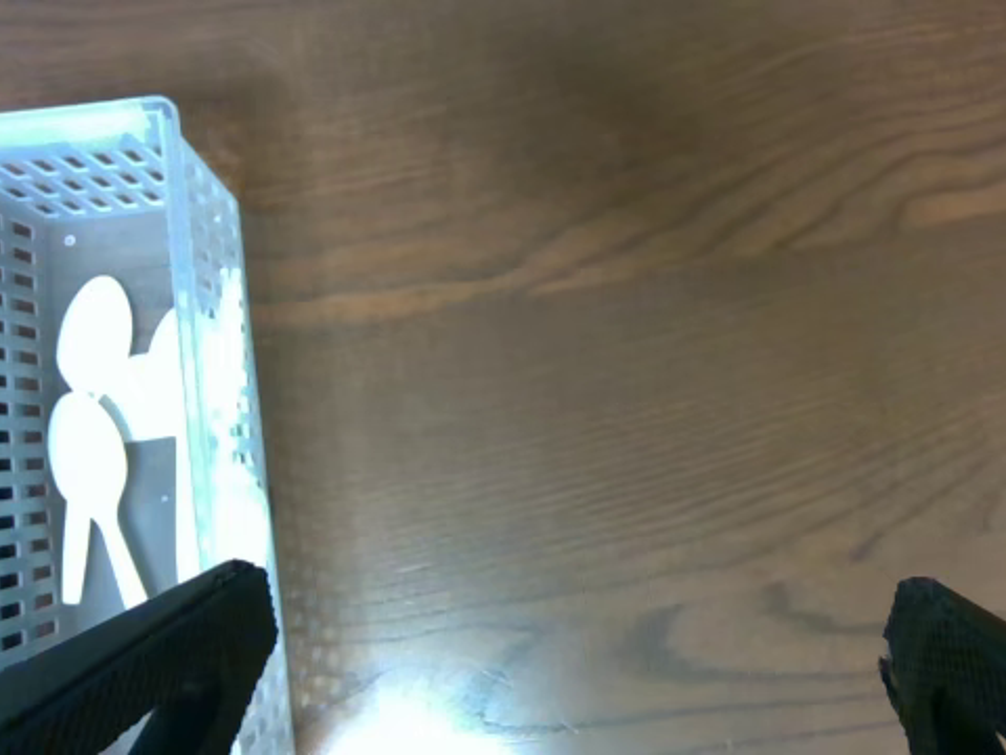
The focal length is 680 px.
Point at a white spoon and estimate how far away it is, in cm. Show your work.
Position in the image: (93, 344)
Edge pixels: (94, 277), (94, 395)
Apparent size = 395 − 277 = 118 px
Physical size ≈ 6.3 cm
Depth = focal length × physical size ÷ apparent size = 680 × 6.3 ÷ 118 = 36.3 cm
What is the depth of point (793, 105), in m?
0.403
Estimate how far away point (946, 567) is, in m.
0.375
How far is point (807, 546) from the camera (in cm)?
37.2
